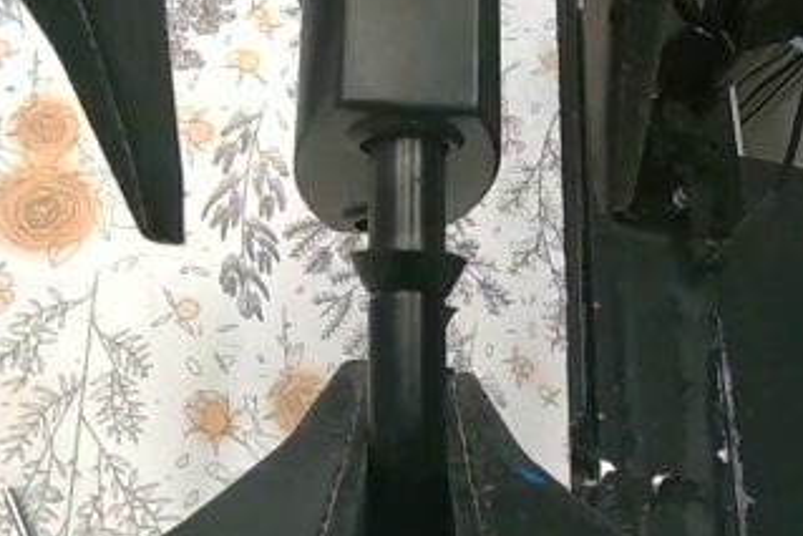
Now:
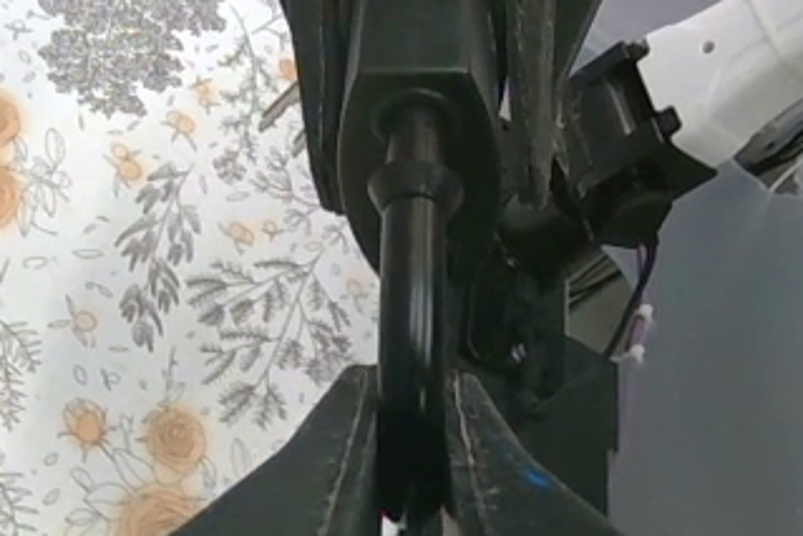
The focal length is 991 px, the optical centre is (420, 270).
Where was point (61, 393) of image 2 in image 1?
[179, 391]
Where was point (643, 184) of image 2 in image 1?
out of view
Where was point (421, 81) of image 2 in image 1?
moved
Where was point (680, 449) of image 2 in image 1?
out of view
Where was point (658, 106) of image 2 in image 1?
out of view
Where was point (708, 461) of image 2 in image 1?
out of view
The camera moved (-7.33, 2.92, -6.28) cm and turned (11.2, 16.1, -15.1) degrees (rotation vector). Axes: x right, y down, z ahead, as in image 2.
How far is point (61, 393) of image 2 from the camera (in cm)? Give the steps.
Same point in image 1: (179, 391)
Lens distortion: small
With the camera's turn undone = (179, 391) rotated by (-11.2, -16.1, 15.1) degrees = (-219, 502)
Shift in x = -219 - 61 = -280 px
Pixels from centre = -219 - 420 = -639 px
Depth = (focal length * move right - pixels from centre * move ahead) / shift = (991 * (-7.33) - (-639) * (-6.28)) / (-280) = (-7264.03 - 4012.92) / (-280) = -11276.95 / (-280) = 40.3 cm
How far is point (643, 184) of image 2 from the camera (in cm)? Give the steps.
Same point in image 1: out of view, so can't triangulate
Depth by eye ~ 51.2 cm
